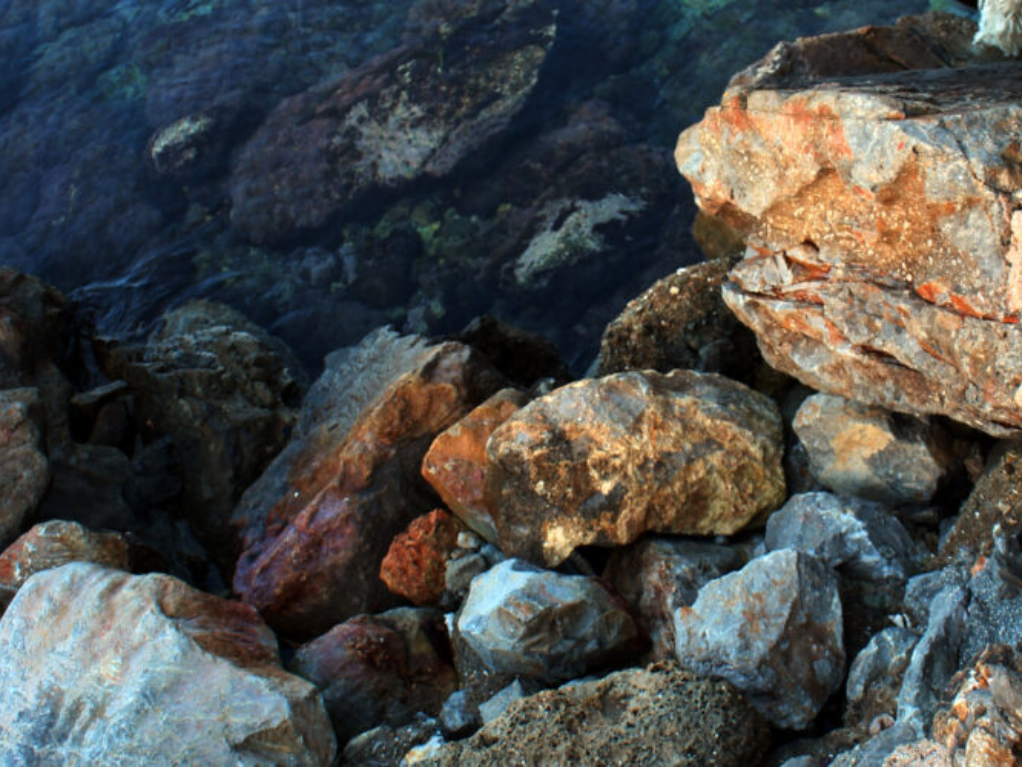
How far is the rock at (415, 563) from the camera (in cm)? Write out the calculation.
Endpoints: (440, 508), (414, 605)
True size ~ 33.4 cm
Size in the image = sqrt((440 - 414)**2 + (605 - 508)**2) = 100 px
Focal length ~ 1090 px
Distance = focal length * true size / size in the image = 1090 * 33.4 / 100 = 364.1 cm
